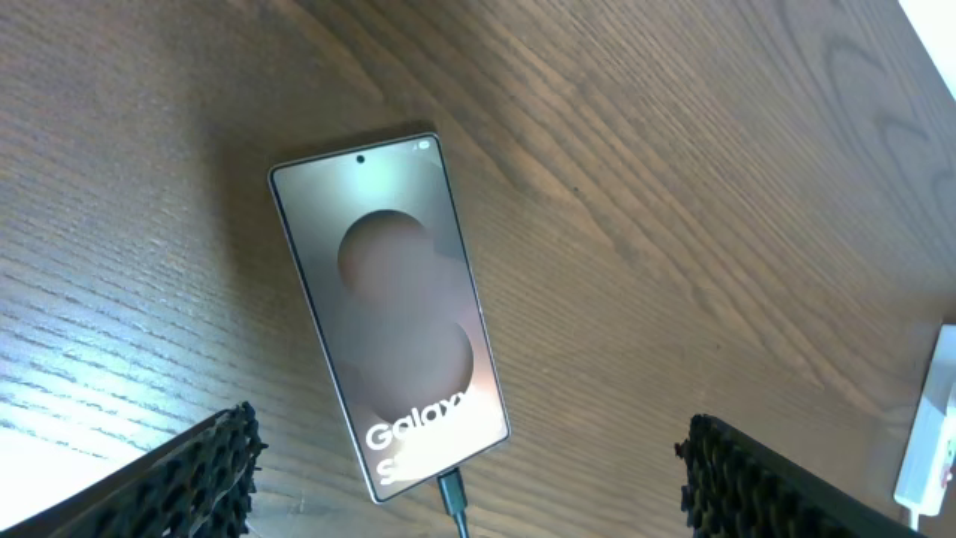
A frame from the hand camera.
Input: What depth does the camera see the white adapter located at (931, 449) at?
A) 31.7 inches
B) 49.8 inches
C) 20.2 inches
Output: C
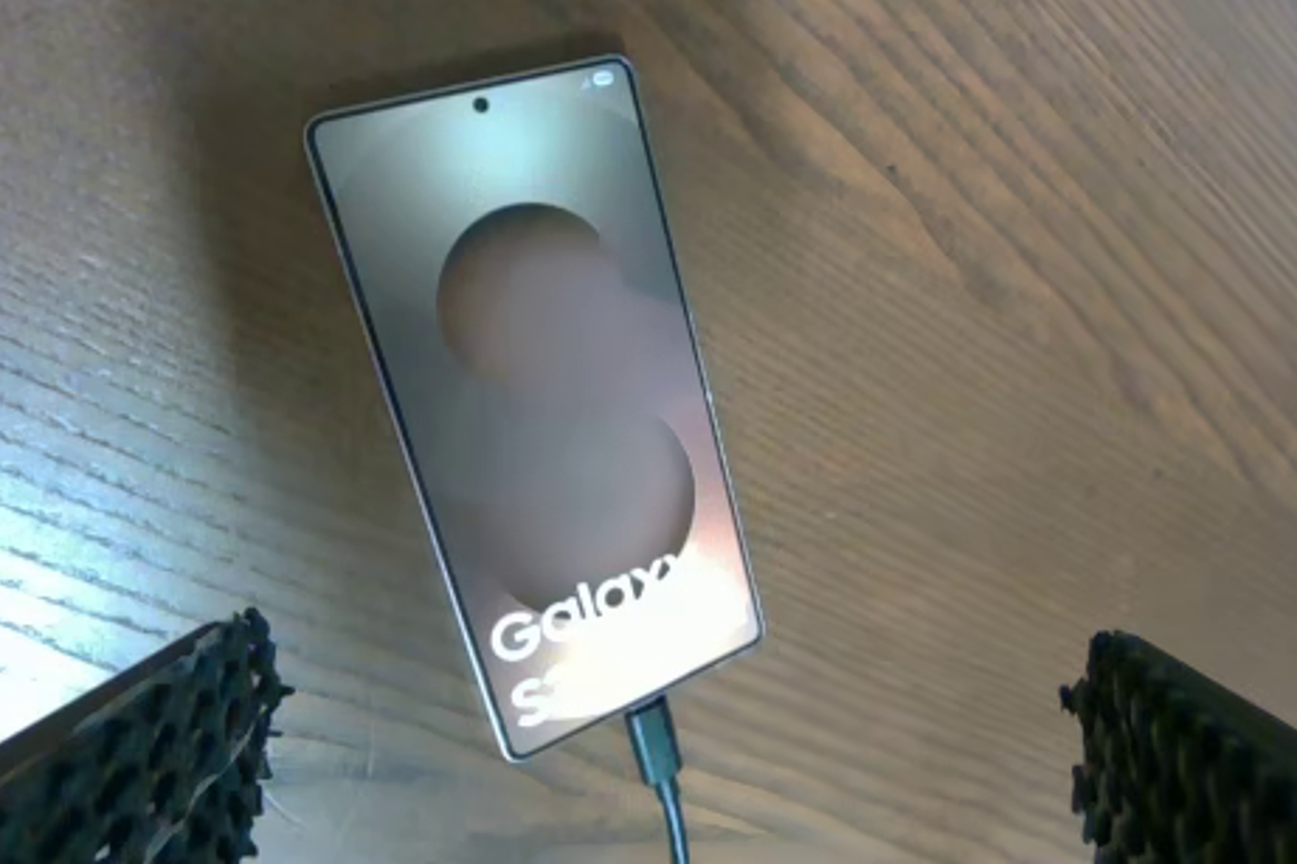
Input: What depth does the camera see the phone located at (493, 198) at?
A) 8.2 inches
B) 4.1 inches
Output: A
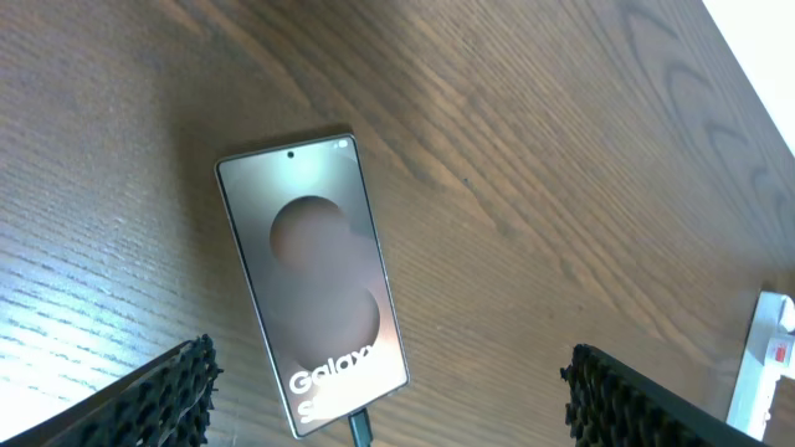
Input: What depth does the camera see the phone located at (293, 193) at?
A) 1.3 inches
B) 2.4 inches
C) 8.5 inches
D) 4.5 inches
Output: C
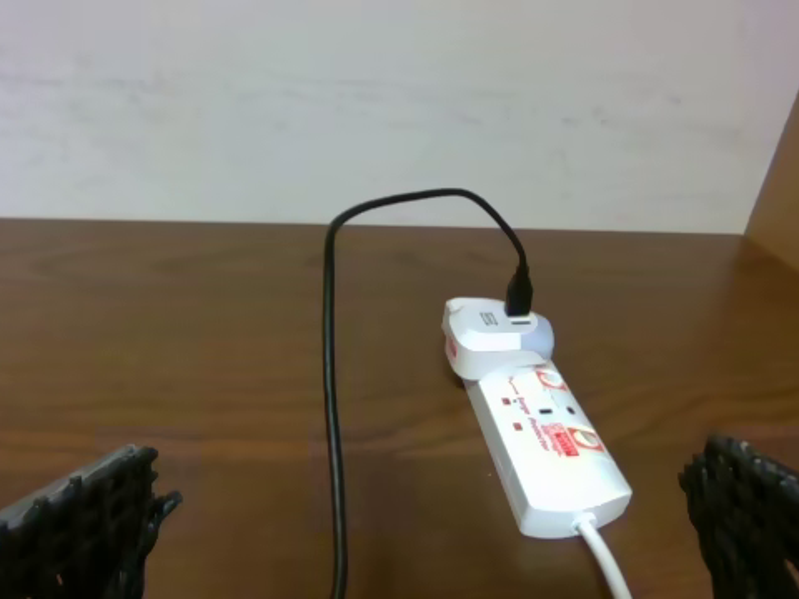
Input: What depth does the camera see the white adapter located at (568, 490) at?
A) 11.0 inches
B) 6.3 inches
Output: A
